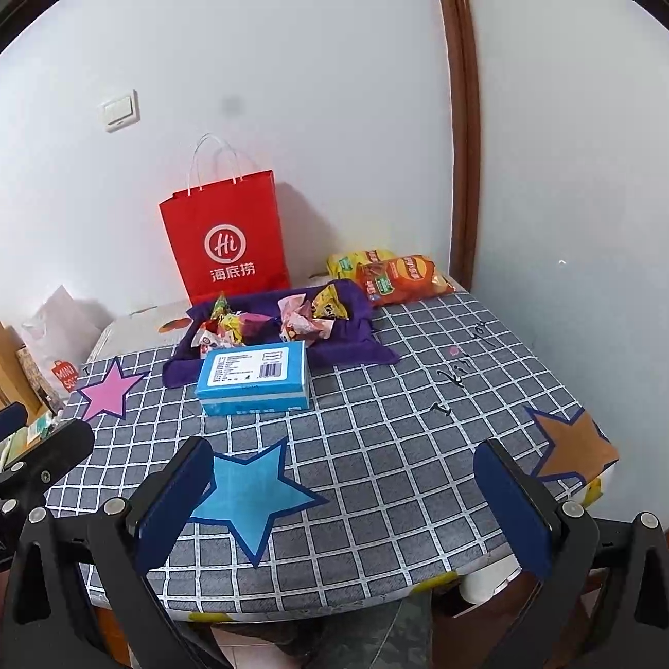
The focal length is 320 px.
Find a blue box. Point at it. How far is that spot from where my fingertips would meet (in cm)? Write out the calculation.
Where the fingertips would meet: at (346, 438), depth ≈ 12.9 cm
Blue box: at (267, 377), depth ≈ 41.1 cm
Forward = object depth - fingertip depth = 41.1 - 12.9 = 28.2 cm
Right of the fingertips ≈ -10.3 cm
Down from the fingertips ≈ -0.1 cm
Total distance = √(forward² + right² + down²) = √(28.2² + (-10.3)² + (-0.1)²) = 30.0 cm
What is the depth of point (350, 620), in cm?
29.4
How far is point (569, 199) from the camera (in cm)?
42.0
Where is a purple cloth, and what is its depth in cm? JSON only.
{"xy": [350, 345], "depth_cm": 48.8}
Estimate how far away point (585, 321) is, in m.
0.462
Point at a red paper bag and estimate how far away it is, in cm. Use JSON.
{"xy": [222, 226], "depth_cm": 54.8}
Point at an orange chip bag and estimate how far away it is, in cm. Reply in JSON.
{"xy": [410, 277], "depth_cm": 62.8}
